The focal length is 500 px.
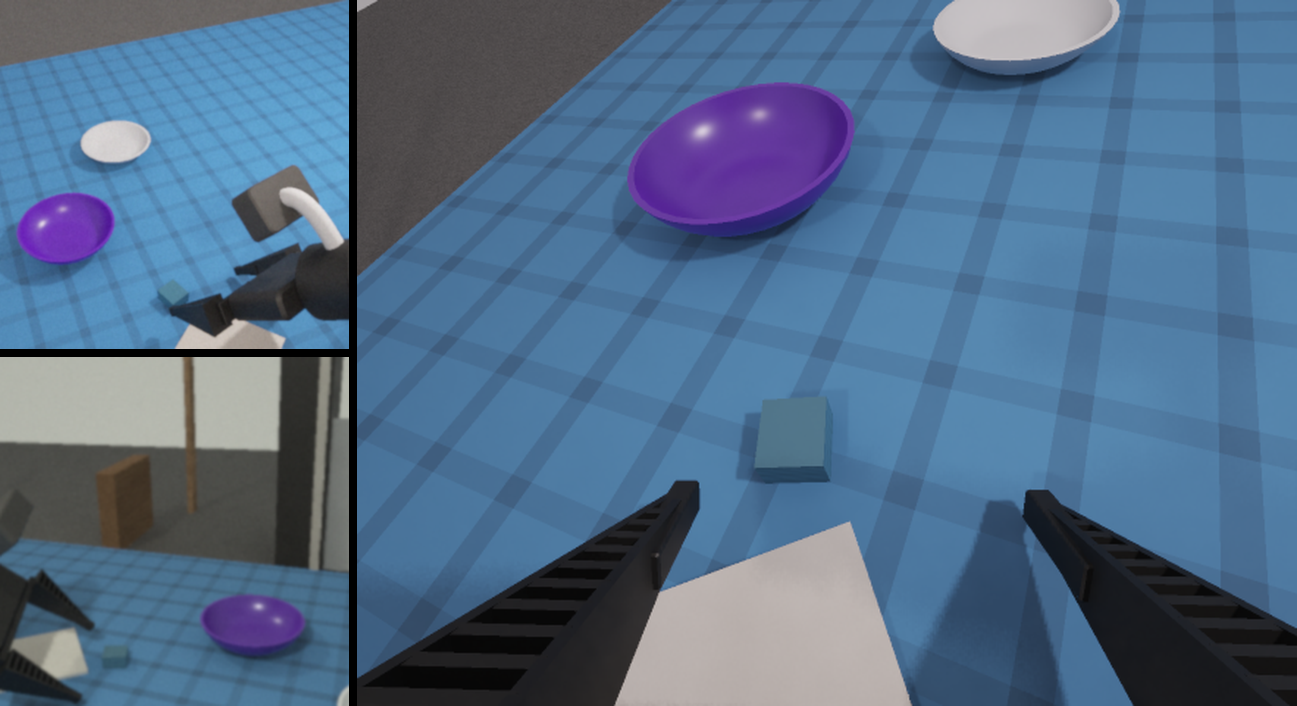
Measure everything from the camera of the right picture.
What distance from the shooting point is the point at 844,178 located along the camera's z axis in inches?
9.47

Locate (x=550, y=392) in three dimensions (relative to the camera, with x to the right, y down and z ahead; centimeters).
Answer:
(-10.8, 1.5, 19.6)

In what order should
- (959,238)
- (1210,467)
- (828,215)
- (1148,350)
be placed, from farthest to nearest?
(828,215) > (959,238) > (1148,350) > (1210,467)

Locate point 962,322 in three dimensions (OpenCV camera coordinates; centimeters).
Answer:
(4.9, -1.1, 18.0)

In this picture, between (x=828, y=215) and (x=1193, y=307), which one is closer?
(x=1193, y=307)

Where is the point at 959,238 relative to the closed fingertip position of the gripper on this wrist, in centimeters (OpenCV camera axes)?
(4.4, -8.5, 7.3)

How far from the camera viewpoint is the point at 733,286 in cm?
21.1

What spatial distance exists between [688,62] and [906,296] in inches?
10.53

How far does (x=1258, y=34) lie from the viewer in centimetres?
24.8

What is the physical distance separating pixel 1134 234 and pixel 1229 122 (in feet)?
0.27

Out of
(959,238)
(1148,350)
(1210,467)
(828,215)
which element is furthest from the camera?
(828,215)

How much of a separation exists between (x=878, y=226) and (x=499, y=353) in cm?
17.1

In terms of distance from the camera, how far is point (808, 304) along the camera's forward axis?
198 millimetres

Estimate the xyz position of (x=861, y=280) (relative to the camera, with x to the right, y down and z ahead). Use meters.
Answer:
(0.014, -0.029, 0.201)

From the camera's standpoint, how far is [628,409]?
0.604 feet

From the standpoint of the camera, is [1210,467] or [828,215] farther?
[828,215]

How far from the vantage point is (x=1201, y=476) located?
13.7 centimetres

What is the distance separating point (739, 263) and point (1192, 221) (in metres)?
0.18

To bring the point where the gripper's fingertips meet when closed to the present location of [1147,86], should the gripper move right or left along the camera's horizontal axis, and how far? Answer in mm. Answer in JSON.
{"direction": "right", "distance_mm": 144}

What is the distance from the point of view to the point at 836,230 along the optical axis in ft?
0.72

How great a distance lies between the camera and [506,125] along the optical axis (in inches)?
77.45

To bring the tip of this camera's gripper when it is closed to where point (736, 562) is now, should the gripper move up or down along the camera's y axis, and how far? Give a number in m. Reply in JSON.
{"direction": "down", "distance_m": 0.022}

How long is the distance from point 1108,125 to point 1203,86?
0.05 m

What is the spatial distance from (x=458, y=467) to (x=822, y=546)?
0.14 metres

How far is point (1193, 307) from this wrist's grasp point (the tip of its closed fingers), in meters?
0.13

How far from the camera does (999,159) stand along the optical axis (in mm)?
228
